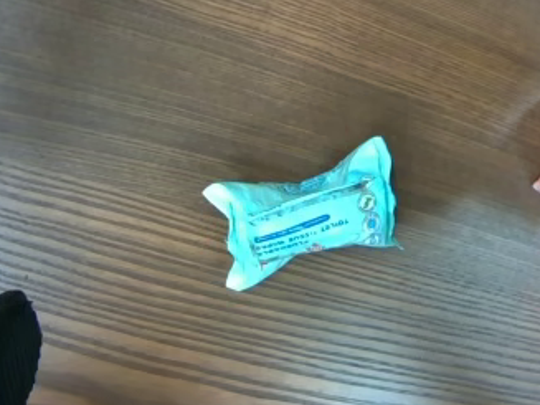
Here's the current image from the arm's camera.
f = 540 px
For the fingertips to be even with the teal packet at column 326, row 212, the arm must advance 209 mm.
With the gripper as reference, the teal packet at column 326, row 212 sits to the right.
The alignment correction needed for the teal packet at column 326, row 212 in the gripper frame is 11 mm to the right and 122 mm down.
